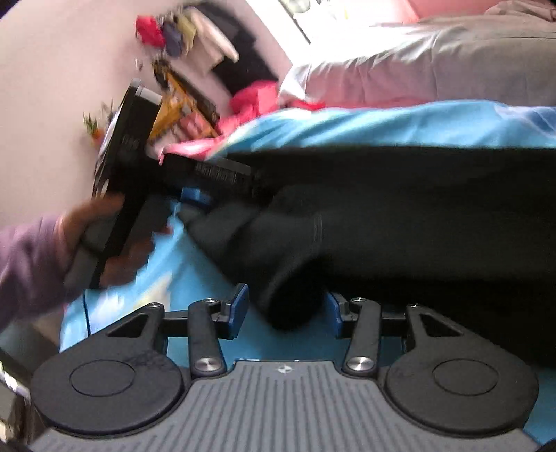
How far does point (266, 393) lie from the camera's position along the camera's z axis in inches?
1.91

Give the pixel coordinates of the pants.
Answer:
(417, 209)

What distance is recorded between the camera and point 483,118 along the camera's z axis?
0.175 metres

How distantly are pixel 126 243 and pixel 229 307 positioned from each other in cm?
14.7

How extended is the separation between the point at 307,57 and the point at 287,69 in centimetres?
95.0

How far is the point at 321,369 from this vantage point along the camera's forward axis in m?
0.057

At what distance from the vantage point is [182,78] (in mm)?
1619

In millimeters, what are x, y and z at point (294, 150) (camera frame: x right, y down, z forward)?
(10, -81, 264)

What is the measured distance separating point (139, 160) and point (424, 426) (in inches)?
8.79

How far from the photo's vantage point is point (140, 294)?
0.342 m

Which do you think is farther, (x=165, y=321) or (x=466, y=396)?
(x=165, y=321)

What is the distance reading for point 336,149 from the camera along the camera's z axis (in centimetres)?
22.4

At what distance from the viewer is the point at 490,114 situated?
0.173 meters

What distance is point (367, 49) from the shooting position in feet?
2.213

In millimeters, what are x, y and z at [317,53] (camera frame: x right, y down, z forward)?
(132, -701, 875)

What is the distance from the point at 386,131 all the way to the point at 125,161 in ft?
0.821

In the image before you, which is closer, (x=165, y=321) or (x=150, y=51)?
(x=165, y=321)

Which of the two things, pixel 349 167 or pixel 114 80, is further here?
pixel 114 80
